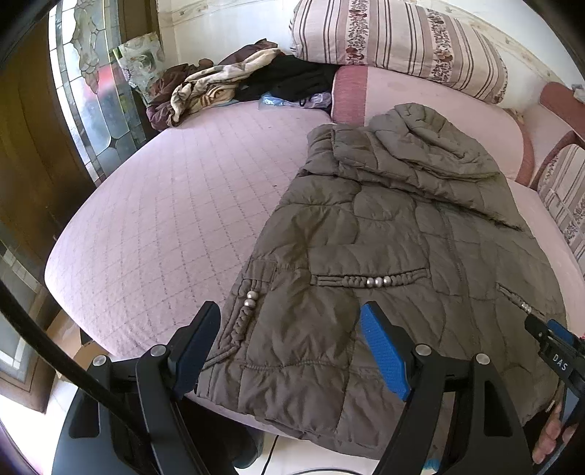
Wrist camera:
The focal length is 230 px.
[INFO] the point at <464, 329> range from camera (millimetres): 171
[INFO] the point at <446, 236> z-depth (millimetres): 272
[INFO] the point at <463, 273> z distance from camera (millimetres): 225
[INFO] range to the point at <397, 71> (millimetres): 508
